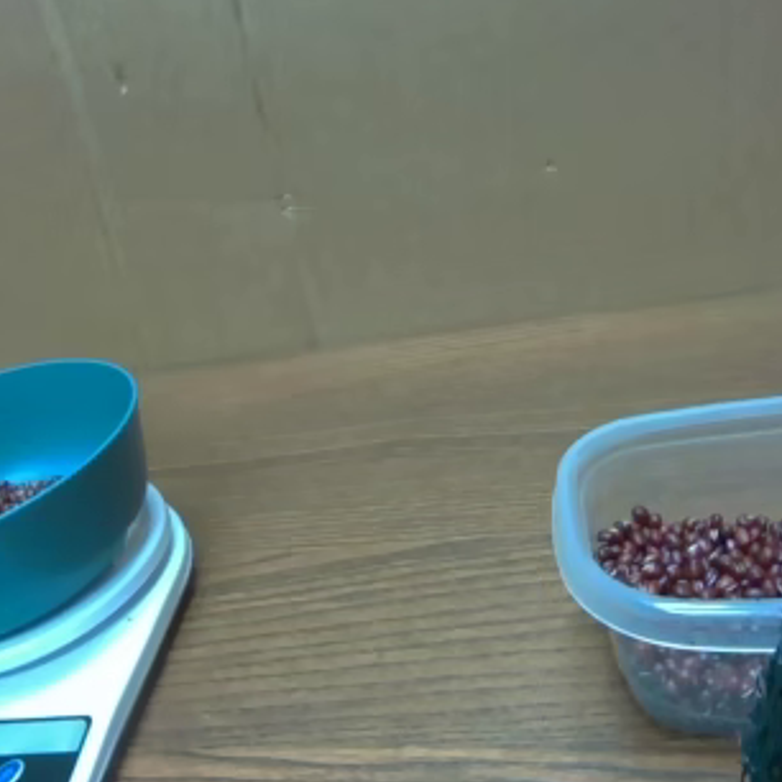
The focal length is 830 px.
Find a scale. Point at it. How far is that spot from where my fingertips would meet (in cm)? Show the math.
Where the fingertips would meet: pixel (363, 669), depth ≈ 9.5 cm
Scale: pixel (57, 678), depth ≈ 34.4 cm
Forward = object depth - fingertip depth = 34.4 - 9.5 = 24.9 cm
Right of the fingertips ≈ -12.8 cm
Down from the fingertips ≈ 9.6 cm
Total distance = √(forward² + right² + down²) = √(24.9² + (-12.8)² + 9.6²) = 29.6 cm
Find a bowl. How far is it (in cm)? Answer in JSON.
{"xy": [29, 422], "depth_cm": 45.0}
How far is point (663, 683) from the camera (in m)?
0.270
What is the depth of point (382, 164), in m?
0.591
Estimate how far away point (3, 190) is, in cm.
64.0
